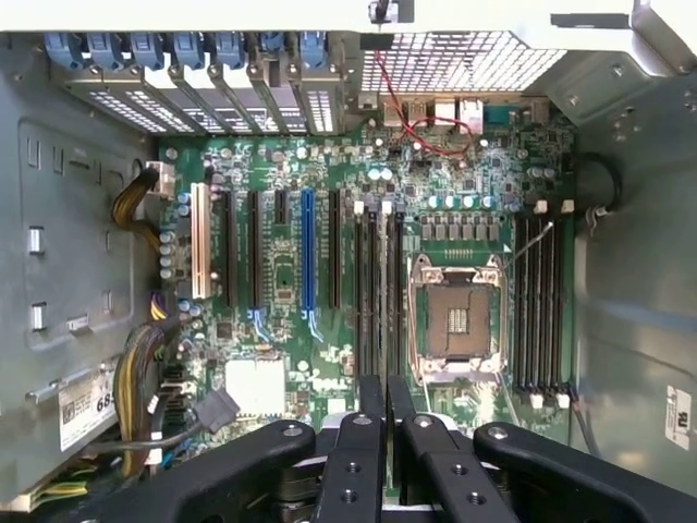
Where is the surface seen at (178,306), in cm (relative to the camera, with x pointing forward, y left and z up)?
(32.4, 12.9, -3.0)

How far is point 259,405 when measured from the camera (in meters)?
0.328

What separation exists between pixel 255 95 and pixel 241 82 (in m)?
0.019

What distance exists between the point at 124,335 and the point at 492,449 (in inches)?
10.57

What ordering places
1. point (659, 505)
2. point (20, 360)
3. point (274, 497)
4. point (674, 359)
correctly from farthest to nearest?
point (674, 359) > point (20, 360) > point (274, 497) > point (659, 505)

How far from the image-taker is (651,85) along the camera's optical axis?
20.8 centimetres

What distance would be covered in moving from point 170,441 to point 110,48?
8.42 inches

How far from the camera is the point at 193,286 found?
0.314 meters

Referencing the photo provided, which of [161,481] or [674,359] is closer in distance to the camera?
[161,481]

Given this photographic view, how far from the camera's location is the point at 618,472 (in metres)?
0.084

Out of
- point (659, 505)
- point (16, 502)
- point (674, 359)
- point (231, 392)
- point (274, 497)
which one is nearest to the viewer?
point (659, 505)

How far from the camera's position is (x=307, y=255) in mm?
322

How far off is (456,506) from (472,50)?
0.739 feet

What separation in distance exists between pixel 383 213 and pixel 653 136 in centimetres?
16.8

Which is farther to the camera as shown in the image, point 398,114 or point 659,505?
point 398,114

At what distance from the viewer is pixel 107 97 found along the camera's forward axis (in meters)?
0.238

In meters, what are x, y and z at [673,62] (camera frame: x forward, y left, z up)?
(0.194, -0.149, 0.093)

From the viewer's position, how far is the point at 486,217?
0.329 metres

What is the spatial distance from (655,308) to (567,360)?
102 mm

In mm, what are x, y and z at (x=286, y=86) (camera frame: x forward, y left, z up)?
(233, 33, 98)

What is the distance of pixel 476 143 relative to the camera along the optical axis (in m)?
0.326

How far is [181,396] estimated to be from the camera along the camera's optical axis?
12.88 inches

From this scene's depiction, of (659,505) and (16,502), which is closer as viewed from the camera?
(659,505)
